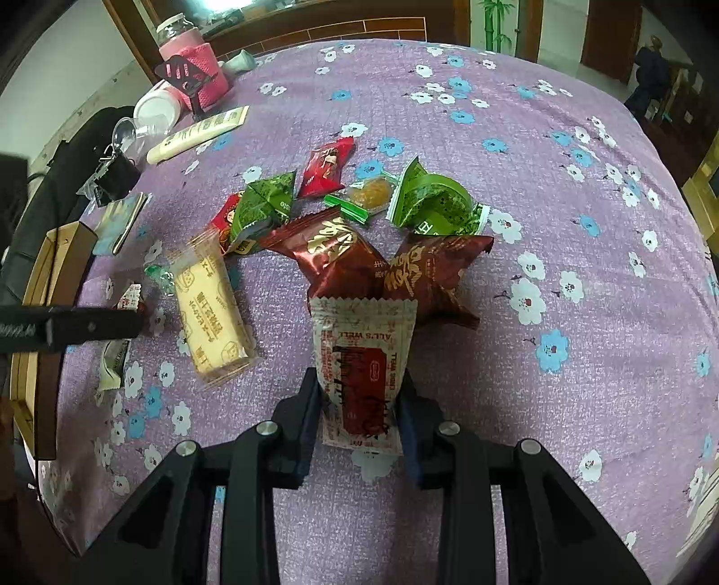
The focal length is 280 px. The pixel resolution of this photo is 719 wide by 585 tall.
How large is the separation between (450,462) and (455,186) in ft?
0.402

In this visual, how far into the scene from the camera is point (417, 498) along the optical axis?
4.01 inches

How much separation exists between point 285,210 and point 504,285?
5.09 inches

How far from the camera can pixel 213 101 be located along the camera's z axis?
11.72 inches

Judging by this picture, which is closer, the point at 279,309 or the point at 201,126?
the point at 279,309

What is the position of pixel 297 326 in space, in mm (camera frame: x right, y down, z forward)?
(-31, 12, 143)

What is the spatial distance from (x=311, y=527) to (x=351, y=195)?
17.9 centimetres

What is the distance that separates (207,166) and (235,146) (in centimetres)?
3.4

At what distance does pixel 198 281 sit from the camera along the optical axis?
141 millimetres

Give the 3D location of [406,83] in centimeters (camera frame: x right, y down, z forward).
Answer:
(5.5, -23.8, 22.6)

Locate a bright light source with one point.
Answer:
(225, 5)

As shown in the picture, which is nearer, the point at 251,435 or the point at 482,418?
the point at 251,435

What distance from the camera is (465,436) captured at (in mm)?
70

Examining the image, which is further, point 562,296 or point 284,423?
point 562,296

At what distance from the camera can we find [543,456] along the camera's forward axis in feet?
0.189

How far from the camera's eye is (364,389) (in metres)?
0.096

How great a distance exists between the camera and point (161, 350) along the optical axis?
15.1 centimetres

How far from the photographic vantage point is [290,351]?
0.139 meters
